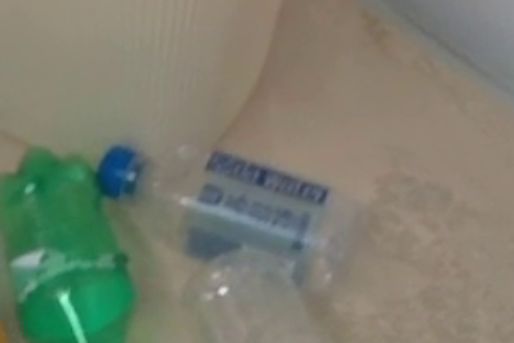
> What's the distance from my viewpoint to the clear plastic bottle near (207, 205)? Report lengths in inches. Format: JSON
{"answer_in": 19}
